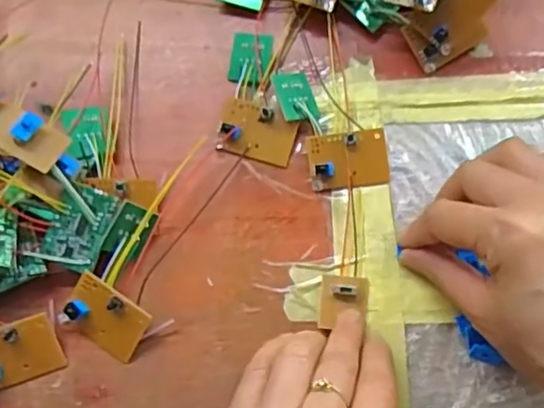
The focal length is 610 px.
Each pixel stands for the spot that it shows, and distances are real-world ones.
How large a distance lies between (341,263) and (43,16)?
9.86 inches

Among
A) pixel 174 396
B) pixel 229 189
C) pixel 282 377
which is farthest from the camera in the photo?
pixel 229 189

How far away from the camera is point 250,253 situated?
0.34m

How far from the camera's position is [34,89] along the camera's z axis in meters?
0.38

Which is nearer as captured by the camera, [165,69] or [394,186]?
[394,186]

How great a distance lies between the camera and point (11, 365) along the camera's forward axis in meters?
0.32

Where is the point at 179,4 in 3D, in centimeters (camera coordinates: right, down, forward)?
(-5.9, -12.6, 39.0)

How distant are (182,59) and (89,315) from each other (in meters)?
0.16

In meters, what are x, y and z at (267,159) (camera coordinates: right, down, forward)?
(-0.002, -0.026, 0.351)

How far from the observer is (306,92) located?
14.02 inches

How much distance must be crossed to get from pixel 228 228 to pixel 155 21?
0.478ft

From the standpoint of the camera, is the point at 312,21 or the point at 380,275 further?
the point at 312,21

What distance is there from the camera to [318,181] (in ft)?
1.12

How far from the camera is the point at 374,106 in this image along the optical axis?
14.05 inches

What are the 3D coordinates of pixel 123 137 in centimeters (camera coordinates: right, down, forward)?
(-8.6, -3.9, 35.8)

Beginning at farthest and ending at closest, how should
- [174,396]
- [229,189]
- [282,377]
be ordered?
[229,189] → [174,396] → [282,377]

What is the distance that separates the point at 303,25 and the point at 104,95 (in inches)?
5.01

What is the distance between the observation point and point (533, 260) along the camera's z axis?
24.3 cm

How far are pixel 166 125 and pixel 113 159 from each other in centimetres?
3.7

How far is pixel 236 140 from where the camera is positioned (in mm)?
352

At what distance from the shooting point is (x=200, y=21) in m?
0.38

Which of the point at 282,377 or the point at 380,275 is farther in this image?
the point at 380,275

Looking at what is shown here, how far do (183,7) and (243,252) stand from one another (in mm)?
165
